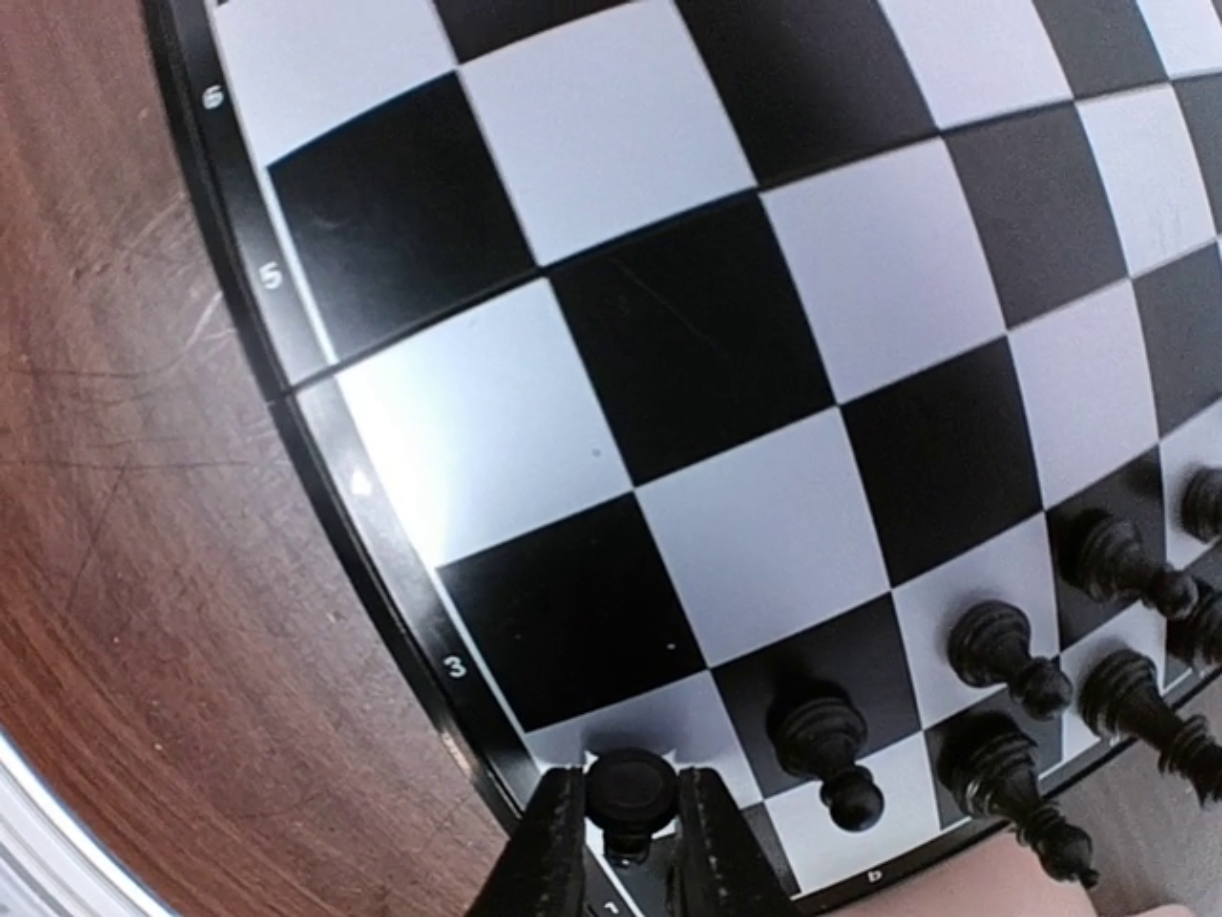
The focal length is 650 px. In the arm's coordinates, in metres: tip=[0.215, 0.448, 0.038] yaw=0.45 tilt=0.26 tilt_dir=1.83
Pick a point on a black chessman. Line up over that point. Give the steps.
Black chessman: at (631, 780)
Going straight down, the gripper lands at: (631, 801)
Gap right in the image ≈ 0.000 m
Gap up in the image ≈ 0.004 m
Image right, in the arm's axes = (cos(yaw), sin(yaw)) = (cos(0.45), sin(0.45)) = (0.900, 0.435)
Image up, in the arm's axes = (-sin(yaw), cos(yaw)) = (-0.435, 0.900)
Move = gap right * image right + gap up * image up = 0.000 * (0.900, 0.435) + 0.004 * (-0.435, 0.900) = (-0.002, 0.004) m
New position = tip + move = (0.215, 0.448) + (-0.002, 0.004) = (0.213, 0.452) m
Distance to move = sqrt((-0.002)^2 + 0.004^2) = 0.004 m
Lined up before moving (within 0.02 m)? 0.004 < 0.02, so yes
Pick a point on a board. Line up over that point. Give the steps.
Board: at (726, 365)
Going straight down, the gripper lands at: (631, 801)
Gap right in the image ≈ 0.015 m
Gap up in the image ≈ 0.066 m
Image right, in the arm's axes = (cos(yaw), sin(yaw)) = (cos(0.45), sin(0.45)) = (0.900, 0.435)
Image up, in the arm's axes = (-sin(yaw), cos(yaw)) = (-0.435, 0.900)
Move = gap right * image right + gap up * image up = 0.015 * (0.900, 0.435) + 0.066 * (-0.435, 0.900) = (-0.015, 0.066) m
New position = tip + move = (0.215, 0.448) + (-0.015, 0.066) = (0.200, 0.514) m
Distance to move = sqrt((-0.015)^2 + 0.066^2) = 0.068 m
Lined up before moving (within 0.02 m)? 0.068 >= 0.02, so no
